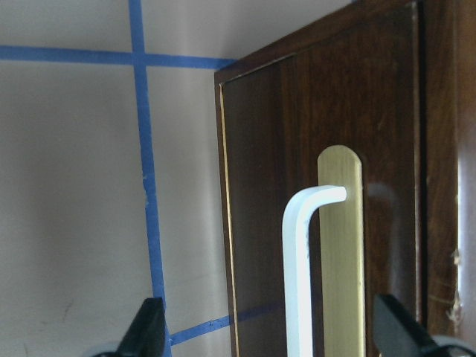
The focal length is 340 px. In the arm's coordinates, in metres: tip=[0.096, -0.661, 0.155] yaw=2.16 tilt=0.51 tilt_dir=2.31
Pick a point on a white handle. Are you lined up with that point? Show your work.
White handle: pixel (308, 200)
Where the gripper would land: (169, 242)
Error right in the image ≈ 0.020 m
Error up in the image ≈ 0.047 m
Image right, in the arm's axes = (cos(yaw), sin(yaw)) = (cos(2.16), sin(2.16)) = (-0.556, 0.831)
Image up, in the arm's axes = (-sin(yaw), cos(yaw)) = (-0.831, -0.556)
Move = error right × image right + error up × image up = 0.020 × (-0.556, 0.831) + 0.047 × (-0.831, -0.556) = (-0.050, -0.010) m
Goal = tip + move = (0.096, -0.661) + (-0.050, -0.010) = (0.046, -0.671) m
Distance to move = √((-0.050)² + (-0.010)²) = 0.051 m
Lined up (within 0.02 m)? 0.051 ≥ 0.02, so no
